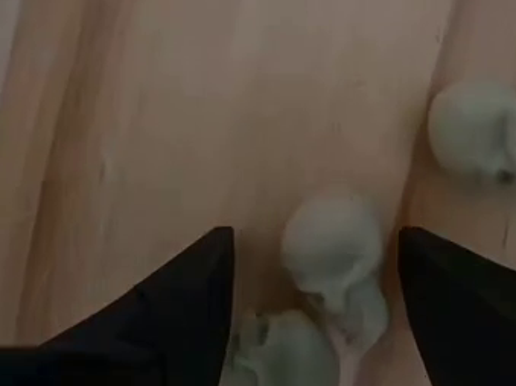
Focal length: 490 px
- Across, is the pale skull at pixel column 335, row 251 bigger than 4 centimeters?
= No
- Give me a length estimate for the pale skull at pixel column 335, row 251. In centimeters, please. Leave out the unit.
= 3.1
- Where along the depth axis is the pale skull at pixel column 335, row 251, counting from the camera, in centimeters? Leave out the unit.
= 10.0
